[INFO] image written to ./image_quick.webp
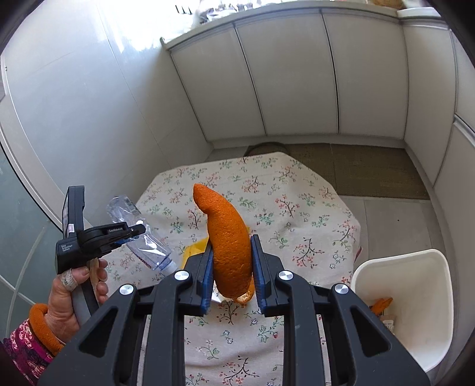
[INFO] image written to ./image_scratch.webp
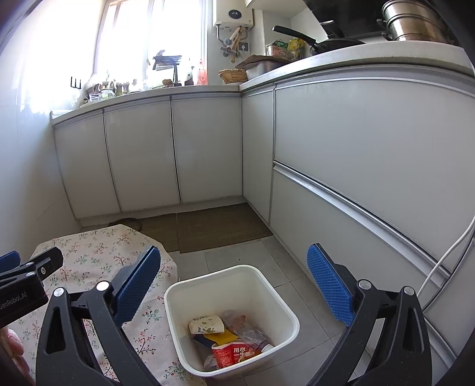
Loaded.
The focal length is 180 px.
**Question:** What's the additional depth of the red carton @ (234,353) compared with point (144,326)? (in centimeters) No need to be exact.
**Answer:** The red carton @ (234,353) is 9 cm farther back.

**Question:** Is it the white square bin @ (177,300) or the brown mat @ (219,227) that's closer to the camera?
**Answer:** The white square bin is nearer.

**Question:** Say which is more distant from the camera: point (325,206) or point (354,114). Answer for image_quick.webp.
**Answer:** That would be point (354,114).

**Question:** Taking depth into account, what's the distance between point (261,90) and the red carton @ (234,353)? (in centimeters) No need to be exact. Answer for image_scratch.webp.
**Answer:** Somewhere around 96 cm.

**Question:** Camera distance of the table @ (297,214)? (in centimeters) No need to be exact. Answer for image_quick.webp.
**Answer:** Maybe 34 cm.

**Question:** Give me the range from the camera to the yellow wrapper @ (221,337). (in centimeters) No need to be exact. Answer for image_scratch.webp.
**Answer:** Its depth is about 36 cm.

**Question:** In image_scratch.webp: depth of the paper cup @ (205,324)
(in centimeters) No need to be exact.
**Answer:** 38 cm, roughly.

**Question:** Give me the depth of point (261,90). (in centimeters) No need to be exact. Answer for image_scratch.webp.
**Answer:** 72 cm from the camera.

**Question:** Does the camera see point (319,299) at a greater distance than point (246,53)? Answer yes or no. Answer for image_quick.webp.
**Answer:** no

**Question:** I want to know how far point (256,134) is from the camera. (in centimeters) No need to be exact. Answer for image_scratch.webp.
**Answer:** Looks like 86 cm.

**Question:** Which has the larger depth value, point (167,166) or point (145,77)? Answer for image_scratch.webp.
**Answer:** That would be point (145,77).

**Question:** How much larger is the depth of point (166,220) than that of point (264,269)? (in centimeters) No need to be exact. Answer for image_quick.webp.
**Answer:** My estimate is 34 cm.

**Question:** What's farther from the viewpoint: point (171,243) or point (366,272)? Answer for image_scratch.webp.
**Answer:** My answer is point (171,243).

